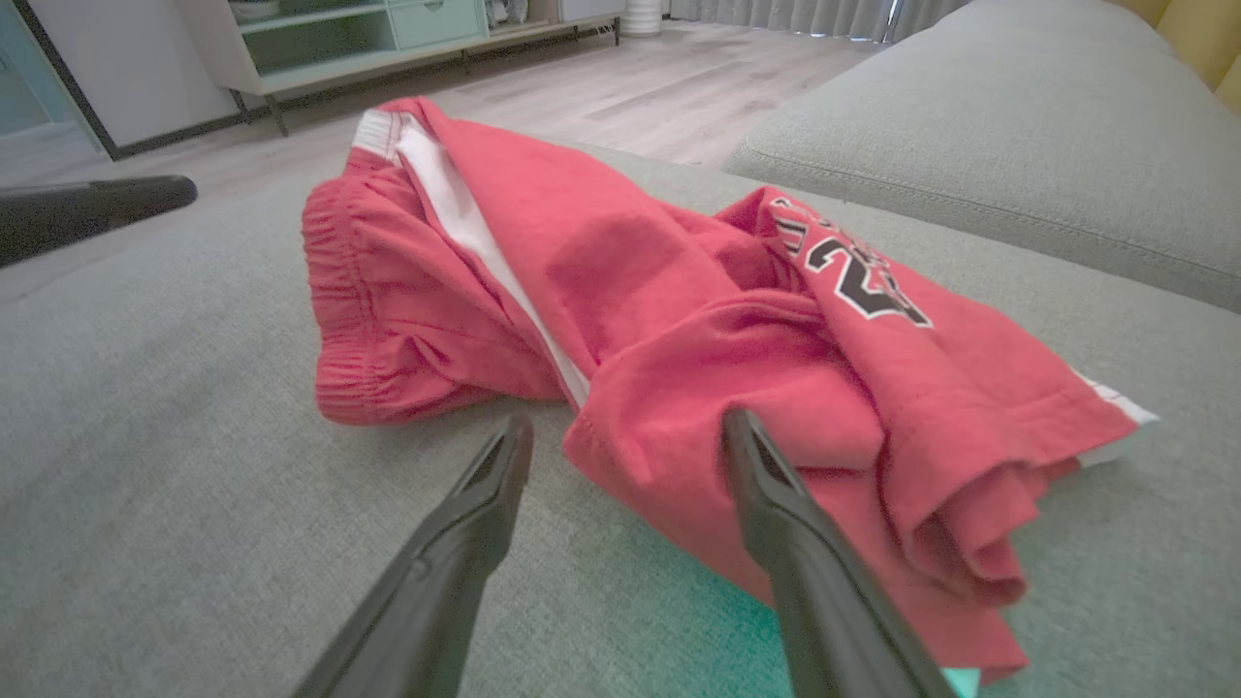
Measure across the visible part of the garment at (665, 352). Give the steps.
Actual size ≈ 20.6 cm
Endpoints: (307, 199), (1036, 511)
Size in the image = √((1036 − 307)² + (511 − 199)²) = 793 px
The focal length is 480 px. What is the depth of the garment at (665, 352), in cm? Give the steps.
Distance from the camera = focal length × actual size / size in the image = 480 × 20.6 / 793 = 12.5 cm
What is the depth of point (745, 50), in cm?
258.7
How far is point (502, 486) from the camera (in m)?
0.087
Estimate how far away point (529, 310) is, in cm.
13.9
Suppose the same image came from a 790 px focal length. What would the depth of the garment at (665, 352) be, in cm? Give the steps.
Distance from the camera = focal length × actual size / size in the image = 790 × 20.6 / 793 = 20.5 cm
